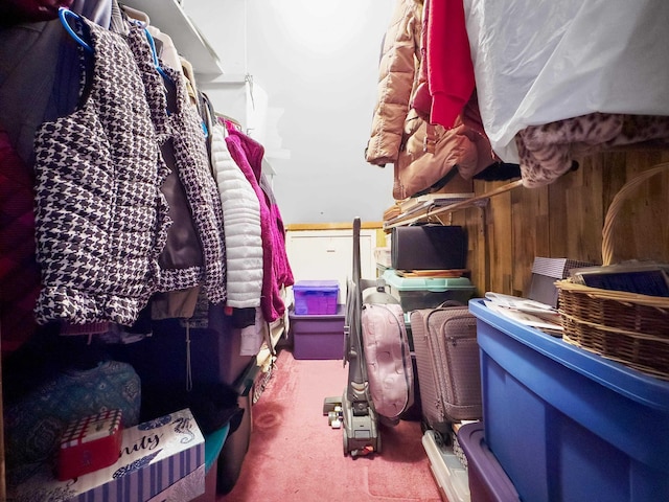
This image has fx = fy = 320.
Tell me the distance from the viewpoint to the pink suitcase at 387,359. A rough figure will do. Around 1.4 meters
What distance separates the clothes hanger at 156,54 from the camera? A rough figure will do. Around 0.9 meters
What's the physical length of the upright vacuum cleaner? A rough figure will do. Around 1.1 meters
